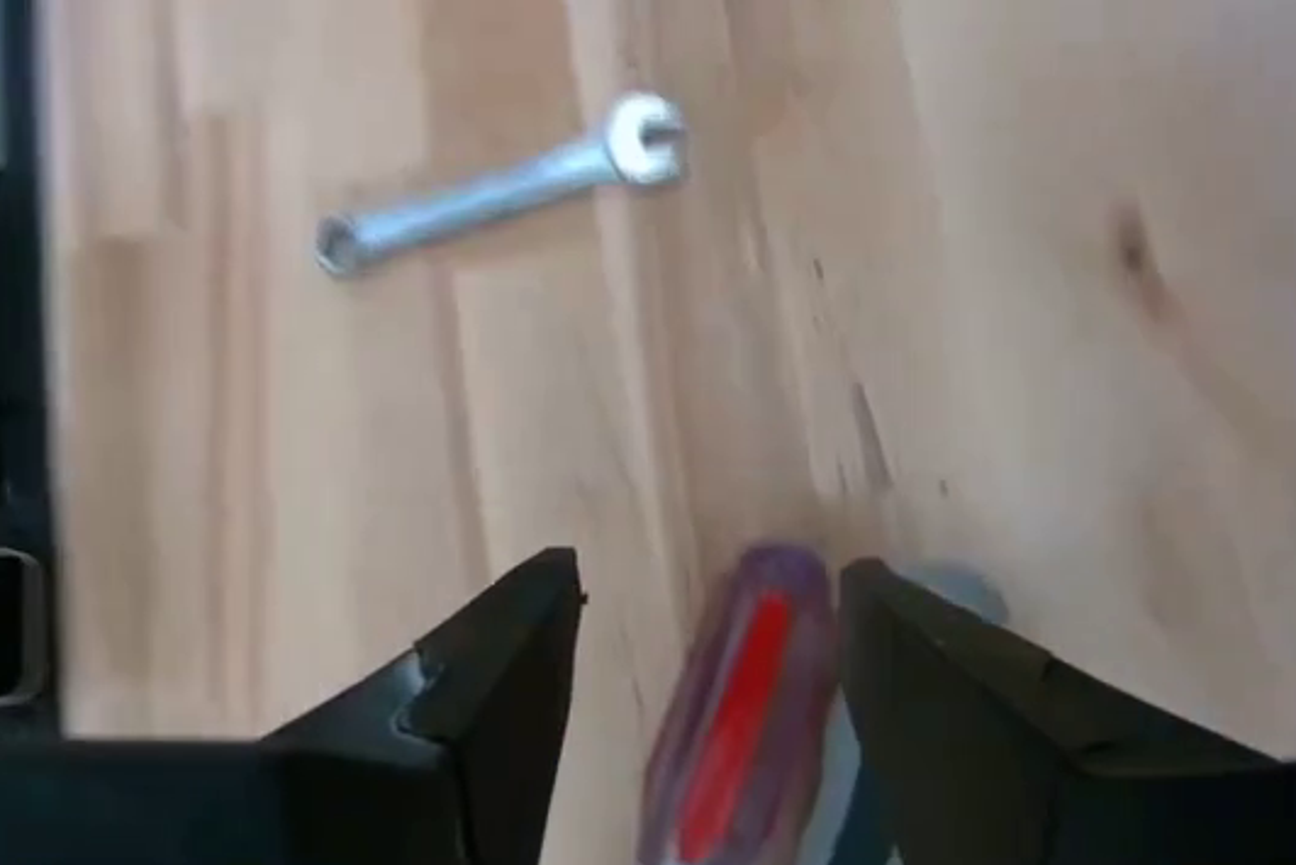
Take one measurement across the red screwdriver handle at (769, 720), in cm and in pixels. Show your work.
Actual size ≈ 3.7 cm
Edges: (673, 700), (825, 733)
Size in pixels = √((825 − 673)² + (733 − 700)²) = 156 px
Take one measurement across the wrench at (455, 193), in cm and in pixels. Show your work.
Actual size ≈ 11.4 cm
Edges: (317, 234), (682, 128)
Size in pixels = √((682 − 317)² + (234 − 128)²) = 380 px
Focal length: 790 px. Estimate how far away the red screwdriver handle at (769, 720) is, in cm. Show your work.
Depth = focal length × actual size / size in pixels = 790 × 3.7 / 156 = 18.7 cm
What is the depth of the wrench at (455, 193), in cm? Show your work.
Depth = focal length × actual size / size in pixels = 790 × 11.4 / 380 = 23.7 cm
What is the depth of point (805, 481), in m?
0.196
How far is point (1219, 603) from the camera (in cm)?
17.3
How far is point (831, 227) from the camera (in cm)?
20.4
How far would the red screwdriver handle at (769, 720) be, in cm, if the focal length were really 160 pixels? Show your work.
Depth = focal length × actual size / size in pixels = 160 × 3.7 / 156 = 3.8 cm
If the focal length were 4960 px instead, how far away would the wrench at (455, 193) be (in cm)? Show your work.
Depth = focal length × actual size / size in pixels = 4960 × 11.4 / 380 = 148.8 cm
